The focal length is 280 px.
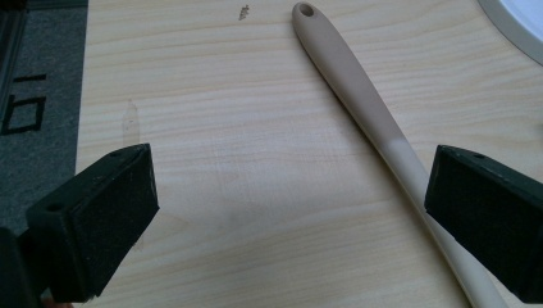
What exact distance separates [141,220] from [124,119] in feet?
0.354

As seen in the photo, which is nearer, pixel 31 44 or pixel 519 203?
pixel 519 203

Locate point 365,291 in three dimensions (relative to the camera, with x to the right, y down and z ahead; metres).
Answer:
(0.047, 0.068, 0.138)

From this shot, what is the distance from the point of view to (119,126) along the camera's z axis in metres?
0.167

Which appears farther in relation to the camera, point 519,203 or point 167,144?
point 167,144

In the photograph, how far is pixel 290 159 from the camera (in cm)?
16.3

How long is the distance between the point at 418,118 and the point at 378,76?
3.8 cm

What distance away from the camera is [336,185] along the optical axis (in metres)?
0.158

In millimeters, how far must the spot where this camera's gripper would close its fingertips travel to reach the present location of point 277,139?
57

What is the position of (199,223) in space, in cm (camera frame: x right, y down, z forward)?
(-3.8, 3.7, 14.7)

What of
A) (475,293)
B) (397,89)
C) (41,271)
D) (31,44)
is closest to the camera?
(41,271)

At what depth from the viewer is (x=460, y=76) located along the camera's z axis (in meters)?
0.190

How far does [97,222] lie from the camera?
63 millimetres

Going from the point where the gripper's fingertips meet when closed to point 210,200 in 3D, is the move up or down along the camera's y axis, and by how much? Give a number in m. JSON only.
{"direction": "down", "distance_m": 0.023}

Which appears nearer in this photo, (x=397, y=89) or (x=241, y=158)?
(x=241, y=158)

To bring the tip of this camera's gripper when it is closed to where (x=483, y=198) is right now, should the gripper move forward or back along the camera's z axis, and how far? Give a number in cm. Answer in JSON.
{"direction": "back", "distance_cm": 3.9}

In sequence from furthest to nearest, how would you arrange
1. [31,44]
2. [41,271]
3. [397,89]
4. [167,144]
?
[31,44] → [397,89] → [167,144] → [41,271]

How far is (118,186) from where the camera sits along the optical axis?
0.234ft

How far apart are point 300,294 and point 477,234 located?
0.087 meters

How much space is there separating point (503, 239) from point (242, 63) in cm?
16.3

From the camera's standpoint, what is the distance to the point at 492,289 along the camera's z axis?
0.128 m

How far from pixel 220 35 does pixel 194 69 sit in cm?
3.4

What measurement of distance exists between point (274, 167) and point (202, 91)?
6.8cm

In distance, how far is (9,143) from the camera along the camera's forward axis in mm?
844

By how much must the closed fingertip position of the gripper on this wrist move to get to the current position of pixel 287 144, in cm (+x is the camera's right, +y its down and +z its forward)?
(0.0, -0.8, 5.5)

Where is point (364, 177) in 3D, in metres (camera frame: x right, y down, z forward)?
(0.054, 0.014, 0.160)

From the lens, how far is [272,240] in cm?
14.5
